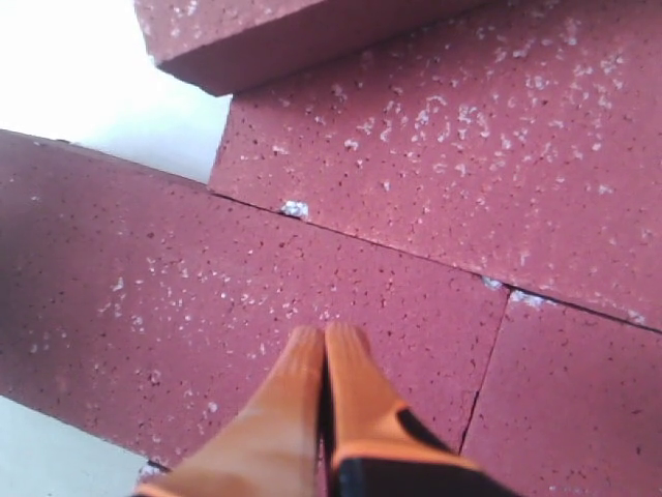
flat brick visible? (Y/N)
Y
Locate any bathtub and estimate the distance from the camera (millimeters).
The camera can't see the bathtub from here.
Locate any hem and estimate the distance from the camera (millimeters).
No hem in view, so I can't say.
